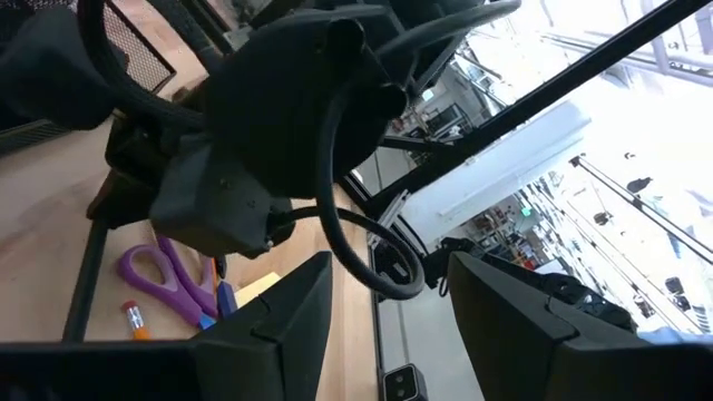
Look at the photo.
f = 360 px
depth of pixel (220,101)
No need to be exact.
~5in
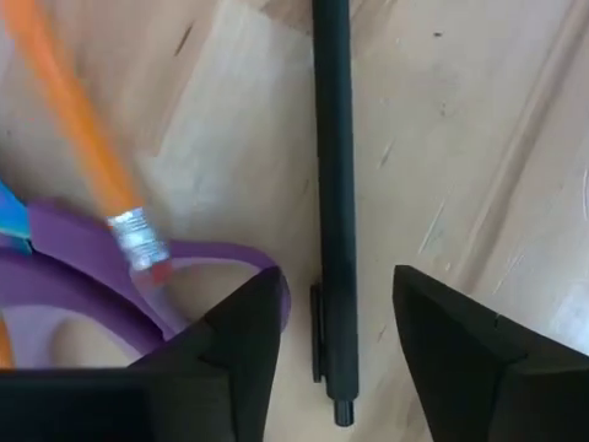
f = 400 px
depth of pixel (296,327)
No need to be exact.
~5in
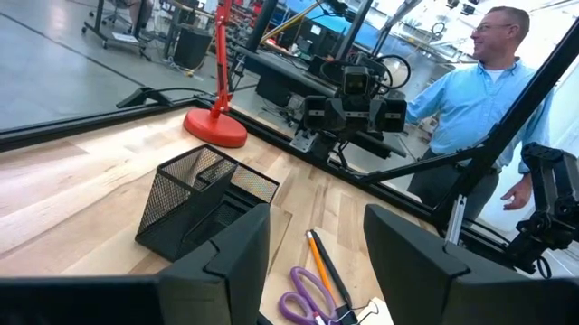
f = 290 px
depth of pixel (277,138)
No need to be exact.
~33in
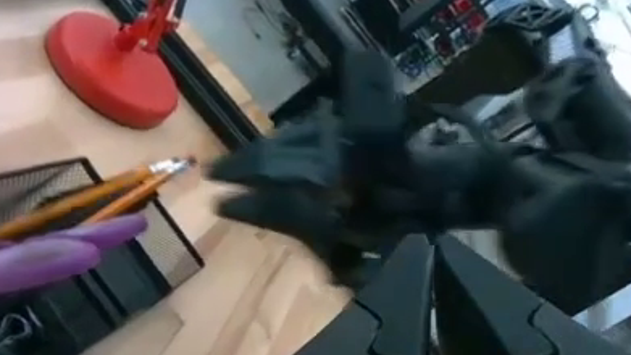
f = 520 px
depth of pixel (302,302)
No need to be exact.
~25in
